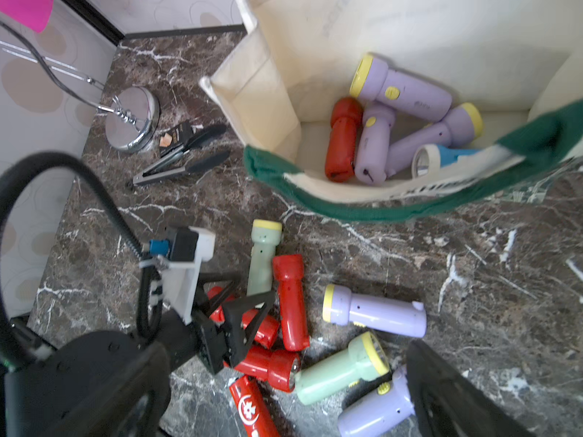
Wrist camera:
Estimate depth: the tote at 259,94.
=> That's 0.232 m.
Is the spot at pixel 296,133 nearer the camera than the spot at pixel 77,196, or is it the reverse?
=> The spot at pixel 296,133 is nearer.
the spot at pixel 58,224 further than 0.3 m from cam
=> Yes
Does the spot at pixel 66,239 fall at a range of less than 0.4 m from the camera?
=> No
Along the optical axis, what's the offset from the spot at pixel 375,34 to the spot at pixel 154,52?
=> 0.287 m farther.
